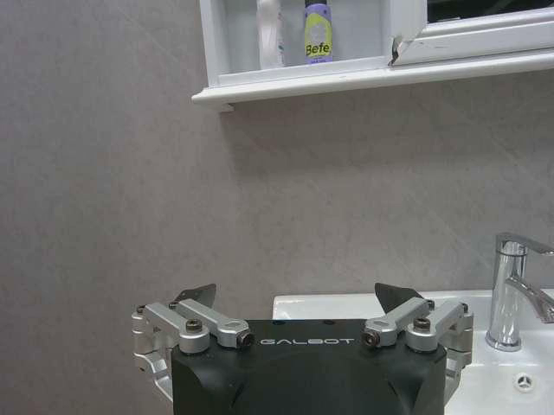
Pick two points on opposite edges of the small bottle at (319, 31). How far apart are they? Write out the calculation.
Actual size ≈ 4.2 cm
Edge pixels: (305, 31), (331, 31)
Size in pixels = 331 - 305 = 26 px
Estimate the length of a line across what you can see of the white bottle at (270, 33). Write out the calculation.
Actual size ≈ 3.7 cm
Edge pixels: (258, 34), (281, 33)
Size in pixels = sqrt((281 - 258)^2 + (34 - 33)^2) = 23 px
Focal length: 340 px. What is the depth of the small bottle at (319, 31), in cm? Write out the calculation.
Distance = focal length * actual size / size in pixels = 340 * 4.2 / 26 = 54.9 cm
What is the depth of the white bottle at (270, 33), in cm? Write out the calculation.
Distance = focal length * actual size / size in pixels = 340 * 3.7 / 23 = 54.7 cm
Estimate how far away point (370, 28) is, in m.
0.57
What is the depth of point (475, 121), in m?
0.57
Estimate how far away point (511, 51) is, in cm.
45.3
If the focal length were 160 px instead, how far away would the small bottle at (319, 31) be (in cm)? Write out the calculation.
Distance = focal length * actual size / size in pixels = 160 * 4.2 / 26 = 25.8 cm
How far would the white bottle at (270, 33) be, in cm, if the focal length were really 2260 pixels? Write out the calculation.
Distance = focal length * actual size / size in pixels = 2260 * 3.7 / 23 = 363.6 cm
